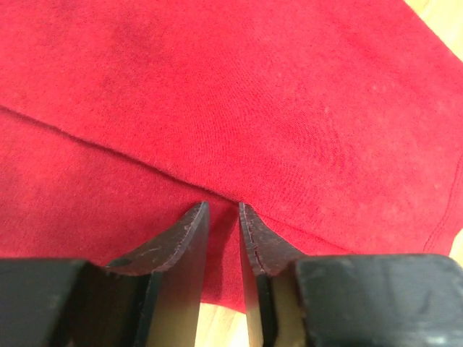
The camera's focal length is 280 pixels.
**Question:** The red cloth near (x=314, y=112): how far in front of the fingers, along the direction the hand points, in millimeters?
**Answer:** 46 millimeters

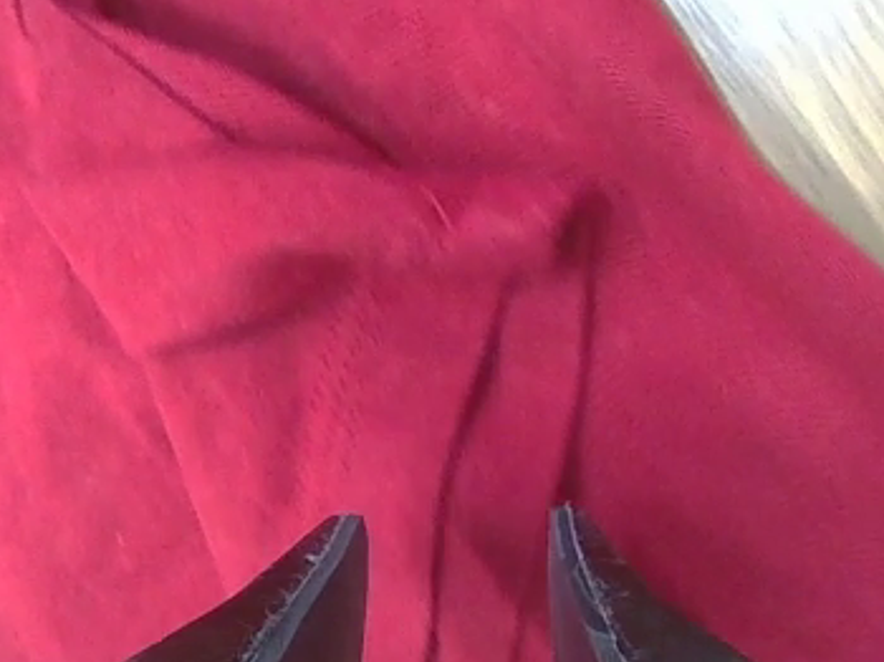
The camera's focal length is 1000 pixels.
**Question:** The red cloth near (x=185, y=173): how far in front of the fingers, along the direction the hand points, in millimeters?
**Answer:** 46 millimeters

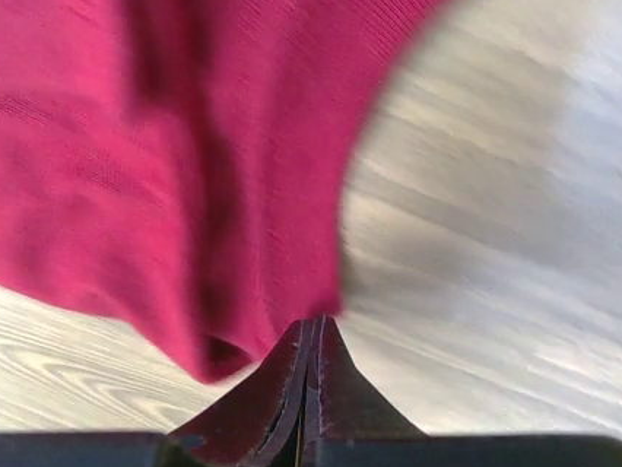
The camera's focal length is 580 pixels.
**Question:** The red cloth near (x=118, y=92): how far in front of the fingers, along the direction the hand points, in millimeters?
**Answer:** 23 millimeters

